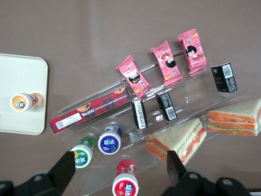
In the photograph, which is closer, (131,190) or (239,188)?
(239,188)

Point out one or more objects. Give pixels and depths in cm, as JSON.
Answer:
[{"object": "cream tray", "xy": [22, 69], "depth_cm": 52.4}, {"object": "red-capped bottle", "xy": [125, 183], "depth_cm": 33.4}, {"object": "sandwich", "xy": [176, 140], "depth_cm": 32.0}]

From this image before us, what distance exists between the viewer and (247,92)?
536 mm

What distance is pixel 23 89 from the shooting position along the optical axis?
0.526 metres

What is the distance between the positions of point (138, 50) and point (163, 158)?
344 mm

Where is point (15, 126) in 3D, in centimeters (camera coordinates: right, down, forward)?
(-39.8, 9.4, 52.9)

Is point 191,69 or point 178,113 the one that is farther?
point 178,113

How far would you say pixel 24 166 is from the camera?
0.536 metres

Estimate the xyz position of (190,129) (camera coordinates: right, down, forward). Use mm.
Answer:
(131, 70, 353)

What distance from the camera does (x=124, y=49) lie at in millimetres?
522

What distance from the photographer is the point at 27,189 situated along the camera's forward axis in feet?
0.285

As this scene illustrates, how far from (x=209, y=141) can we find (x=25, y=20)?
2.460 ft

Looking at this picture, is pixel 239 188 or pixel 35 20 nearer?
pixel 239 188

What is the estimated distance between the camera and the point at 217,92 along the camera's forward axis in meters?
0.524

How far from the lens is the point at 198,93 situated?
52.4 centimetres

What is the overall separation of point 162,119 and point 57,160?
1.253 feet

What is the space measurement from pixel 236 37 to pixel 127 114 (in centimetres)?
44.7

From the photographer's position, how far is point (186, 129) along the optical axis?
0.357m
